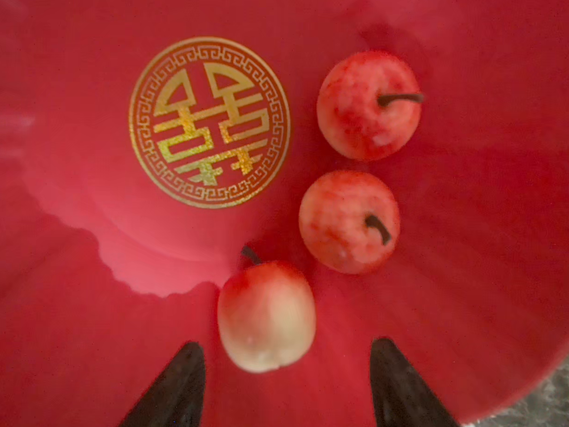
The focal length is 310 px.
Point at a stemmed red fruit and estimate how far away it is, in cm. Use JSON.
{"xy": [370, 99], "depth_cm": 9.8}
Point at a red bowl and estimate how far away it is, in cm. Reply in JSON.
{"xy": [48, 225], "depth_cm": 11.2}
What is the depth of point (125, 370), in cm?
10.8
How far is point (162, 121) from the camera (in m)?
0.12
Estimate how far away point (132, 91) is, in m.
0.11
